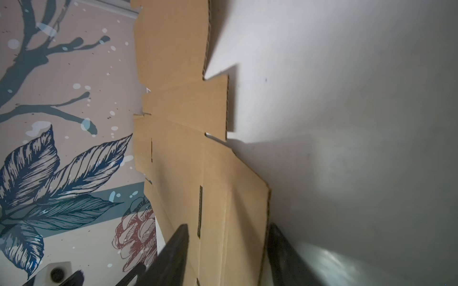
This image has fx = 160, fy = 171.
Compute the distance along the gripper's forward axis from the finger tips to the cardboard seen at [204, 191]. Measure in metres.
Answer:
Still 0.064 metres.
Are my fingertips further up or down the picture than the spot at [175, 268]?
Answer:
In the picture, the fingertips appear further up.
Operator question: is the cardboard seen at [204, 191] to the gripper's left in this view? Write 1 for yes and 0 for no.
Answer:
1
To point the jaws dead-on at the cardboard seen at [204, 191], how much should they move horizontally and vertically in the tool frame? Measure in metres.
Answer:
It's 0.025 metres left and 0.029 metres down.
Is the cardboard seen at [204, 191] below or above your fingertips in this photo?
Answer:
In the photo, the cardboard seen at [204, 191] is above the fingertips.
